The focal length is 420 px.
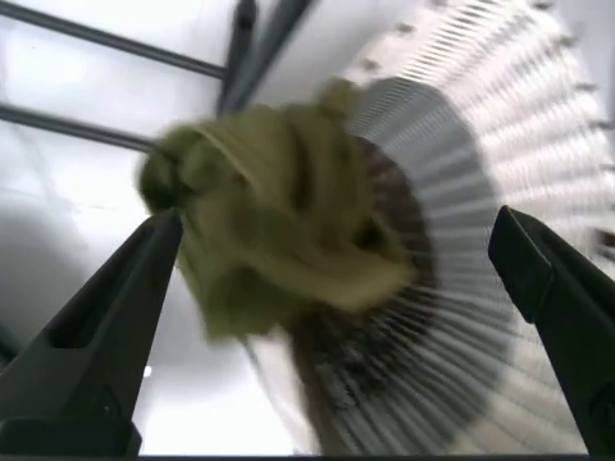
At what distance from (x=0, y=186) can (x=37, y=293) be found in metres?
0.164

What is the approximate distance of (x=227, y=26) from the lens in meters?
0.662

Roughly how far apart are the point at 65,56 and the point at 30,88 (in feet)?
0.226

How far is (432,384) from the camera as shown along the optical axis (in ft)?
1.811

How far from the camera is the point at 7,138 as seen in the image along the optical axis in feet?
1.931

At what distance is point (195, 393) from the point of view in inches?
26.62

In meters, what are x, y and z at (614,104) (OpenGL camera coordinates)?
(0.706, 0.290, -0.939)

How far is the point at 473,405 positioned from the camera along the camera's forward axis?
48.5cm

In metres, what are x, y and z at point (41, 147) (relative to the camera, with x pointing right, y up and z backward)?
(-0.390, 0.122, -0.601)

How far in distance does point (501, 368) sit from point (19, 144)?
0.713 m

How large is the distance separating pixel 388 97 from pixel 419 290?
12.04 inches

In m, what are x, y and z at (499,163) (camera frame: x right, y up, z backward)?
(0.205, 0.072, -0.441)

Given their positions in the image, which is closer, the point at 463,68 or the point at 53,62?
the point at 463,68

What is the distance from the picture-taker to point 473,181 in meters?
0.486

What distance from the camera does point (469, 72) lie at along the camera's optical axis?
1.309ft

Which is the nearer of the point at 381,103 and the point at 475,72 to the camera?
the point at 475,72

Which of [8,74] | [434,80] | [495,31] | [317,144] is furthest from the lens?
[8,74]

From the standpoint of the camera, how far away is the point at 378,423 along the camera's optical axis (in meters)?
0.545

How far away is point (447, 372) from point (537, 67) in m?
0.382

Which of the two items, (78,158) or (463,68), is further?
(78,158)

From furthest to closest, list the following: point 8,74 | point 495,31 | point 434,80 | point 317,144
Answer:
point 8,74 → point 434,80 → point 495,31 → point 317,144

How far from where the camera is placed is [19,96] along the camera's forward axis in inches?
23.04

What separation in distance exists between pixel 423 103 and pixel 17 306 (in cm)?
62.4
